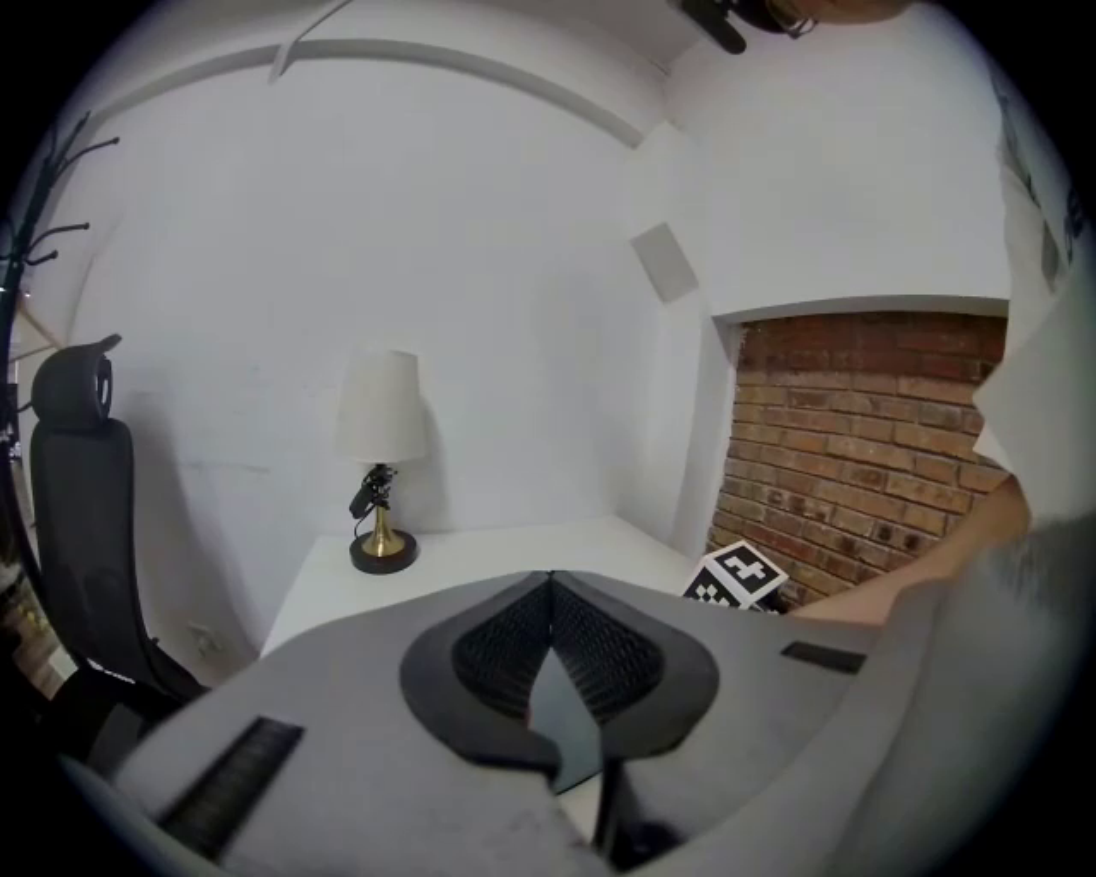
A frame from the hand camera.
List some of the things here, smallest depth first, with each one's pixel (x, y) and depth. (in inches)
black and white marker cube: [738, 576], 7.3 in
white table lamp: [381, 415], 14.1 in

